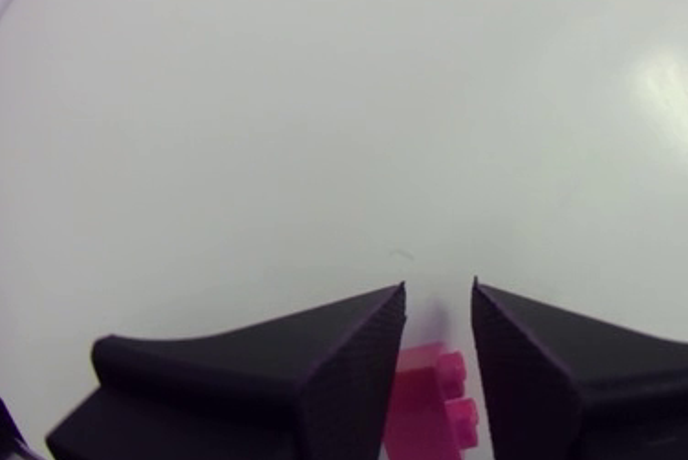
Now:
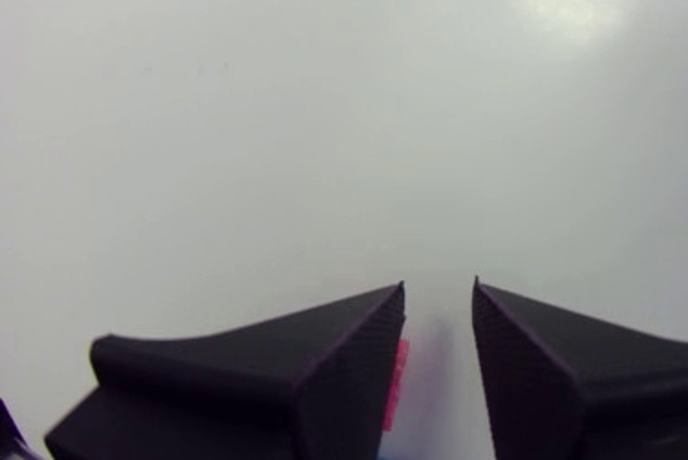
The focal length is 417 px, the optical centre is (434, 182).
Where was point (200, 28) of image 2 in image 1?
[502, 232]
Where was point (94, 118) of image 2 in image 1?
[295, 270]
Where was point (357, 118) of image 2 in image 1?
hidden
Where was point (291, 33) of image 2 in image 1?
[621, 297]
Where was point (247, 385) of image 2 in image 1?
on the gripper
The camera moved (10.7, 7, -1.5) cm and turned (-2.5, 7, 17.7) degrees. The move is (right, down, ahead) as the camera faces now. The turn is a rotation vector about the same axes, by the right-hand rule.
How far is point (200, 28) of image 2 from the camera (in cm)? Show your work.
Same point in image 1: (502, 232)
Lens distortion: too large to triangulate
Estimated depth ≈ 14.6 cm
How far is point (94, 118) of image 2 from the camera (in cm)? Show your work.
Same point in image 1: (295, 270)
Lens distortion: too large to triangulate
Estimated depth ≈ 14.5 cm
